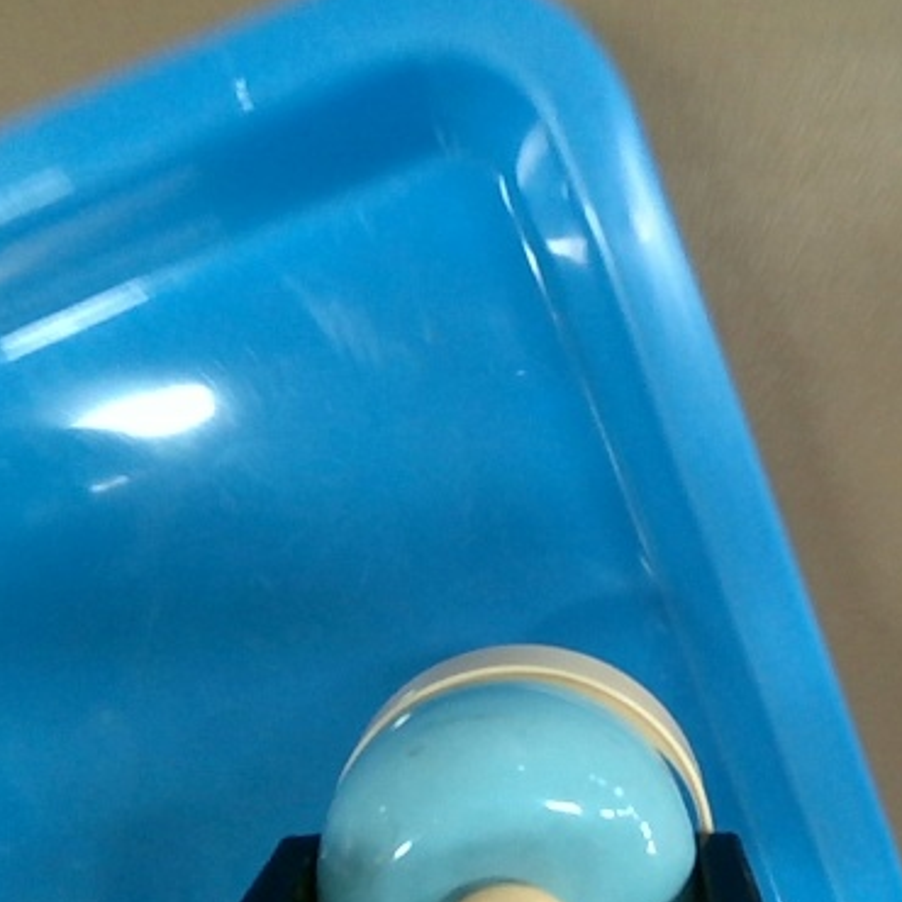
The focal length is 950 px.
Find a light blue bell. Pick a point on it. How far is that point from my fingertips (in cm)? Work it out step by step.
Where the fingertips would meet: at (509, 874), depth ≈ 16.4 cm
Light blue bell: at (542, 795), depth ≈ 12.8 cm
Ahead = object depth - fingertip depth = 12.8 - 16.4 = -3.6 cm
Right of the fingertips ≈ 0.7 cm
Down from the fingertips ≈ -2.4 cm
Distance = sqrt(ahead^2 + right^2 + down^2) = sqrt((-3.6)^2 + 0.7^2 + (-2.4)^2) = 4.4 cm
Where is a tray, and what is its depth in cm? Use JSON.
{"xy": [152, 552], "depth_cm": 20.0}
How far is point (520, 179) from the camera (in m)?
0.178
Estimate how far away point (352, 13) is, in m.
0.148
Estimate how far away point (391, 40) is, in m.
0.150
